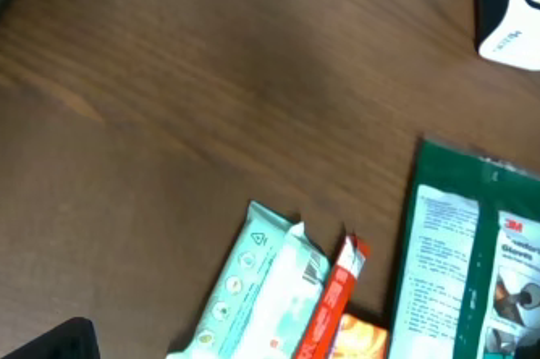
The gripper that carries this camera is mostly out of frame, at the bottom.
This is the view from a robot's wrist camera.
> Would you say the green packet at (235,358) is less than 0.1m from the gripper's fingertips?
A. No
B. Yes
A. No
